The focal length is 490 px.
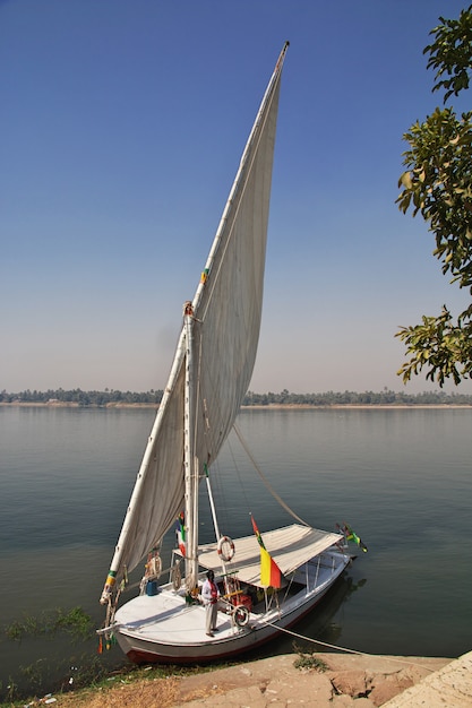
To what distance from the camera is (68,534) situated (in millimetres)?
24188

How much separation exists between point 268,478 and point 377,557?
1756cm

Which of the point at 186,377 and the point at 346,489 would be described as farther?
the point at 346,489

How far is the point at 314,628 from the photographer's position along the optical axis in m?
15.0

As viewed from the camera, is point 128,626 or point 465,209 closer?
point 465,209

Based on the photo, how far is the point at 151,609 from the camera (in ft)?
41.7

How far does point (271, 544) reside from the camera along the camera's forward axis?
1695cm

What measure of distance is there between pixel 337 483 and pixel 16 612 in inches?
988

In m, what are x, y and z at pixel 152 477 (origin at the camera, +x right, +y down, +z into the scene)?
(-2.04, 3.02, 12.02)

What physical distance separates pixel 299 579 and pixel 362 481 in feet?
74.5

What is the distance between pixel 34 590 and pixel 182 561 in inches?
210

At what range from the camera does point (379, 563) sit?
817 inches

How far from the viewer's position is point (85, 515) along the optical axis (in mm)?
27766

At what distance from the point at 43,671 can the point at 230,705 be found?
5636mm

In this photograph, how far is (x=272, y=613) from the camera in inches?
532

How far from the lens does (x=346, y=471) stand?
42.0 meters

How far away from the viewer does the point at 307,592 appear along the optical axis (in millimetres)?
15203

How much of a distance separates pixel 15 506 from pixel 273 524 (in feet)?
51.4

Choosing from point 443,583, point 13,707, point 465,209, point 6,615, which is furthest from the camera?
point 443,583

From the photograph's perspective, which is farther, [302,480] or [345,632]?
[302,480]

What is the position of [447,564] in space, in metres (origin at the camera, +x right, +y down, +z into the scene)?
(8.89, 8.87, 20.70)

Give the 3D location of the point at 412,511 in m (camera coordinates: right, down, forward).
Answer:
(10.51, 9.39, 29.31)

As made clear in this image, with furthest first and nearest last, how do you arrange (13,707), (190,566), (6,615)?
(6,615)
(190,566)
(13,707)
